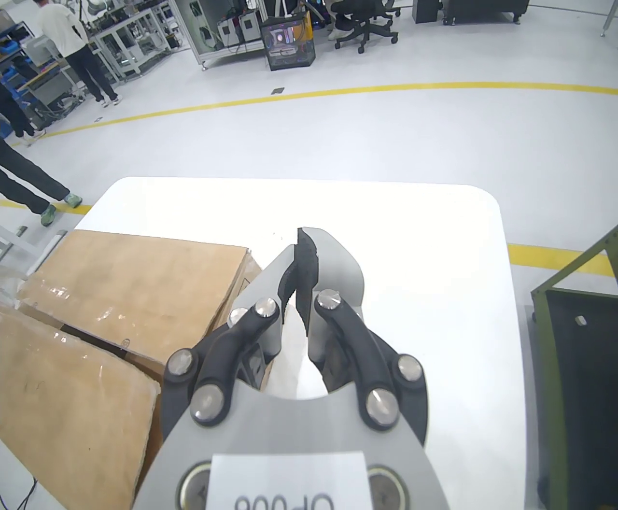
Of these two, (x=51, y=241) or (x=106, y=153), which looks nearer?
(x=51, y=241)

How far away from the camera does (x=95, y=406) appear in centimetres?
17.6

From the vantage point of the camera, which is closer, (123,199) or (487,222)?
(487,222)

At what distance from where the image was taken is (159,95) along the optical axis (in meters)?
2.91

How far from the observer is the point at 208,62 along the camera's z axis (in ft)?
10.57

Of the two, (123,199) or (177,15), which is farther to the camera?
(177,15)

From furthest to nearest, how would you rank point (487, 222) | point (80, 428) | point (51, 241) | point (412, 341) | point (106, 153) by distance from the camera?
point (106, 153)
point (51, 241)
point (487, 222)
point (412, 341)
point (80, 428)

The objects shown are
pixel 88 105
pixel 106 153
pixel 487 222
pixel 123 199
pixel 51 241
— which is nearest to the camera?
pixel 487 222

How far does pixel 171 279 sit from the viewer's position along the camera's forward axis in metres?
0.23

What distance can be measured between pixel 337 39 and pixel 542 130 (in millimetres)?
2264

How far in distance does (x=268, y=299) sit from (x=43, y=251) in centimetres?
247.0

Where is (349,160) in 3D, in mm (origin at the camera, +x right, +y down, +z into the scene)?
(314, -535, 1444)

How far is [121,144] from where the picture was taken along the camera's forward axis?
234.9 cm

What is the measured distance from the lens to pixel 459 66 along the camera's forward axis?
6.038ft

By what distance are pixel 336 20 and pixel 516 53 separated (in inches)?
70.94

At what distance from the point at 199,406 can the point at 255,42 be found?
3649 millimetres

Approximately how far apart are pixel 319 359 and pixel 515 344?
1.053 feet

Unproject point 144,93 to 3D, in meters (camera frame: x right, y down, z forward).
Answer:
(-2.165, -2.130, 3.122)

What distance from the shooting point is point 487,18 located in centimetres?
226.7

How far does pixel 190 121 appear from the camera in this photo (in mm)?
2252

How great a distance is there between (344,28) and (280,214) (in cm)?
304.5

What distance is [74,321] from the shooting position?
0.23m

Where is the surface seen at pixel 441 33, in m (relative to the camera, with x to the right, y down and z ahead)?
(1.558, -2.312, 2.306)
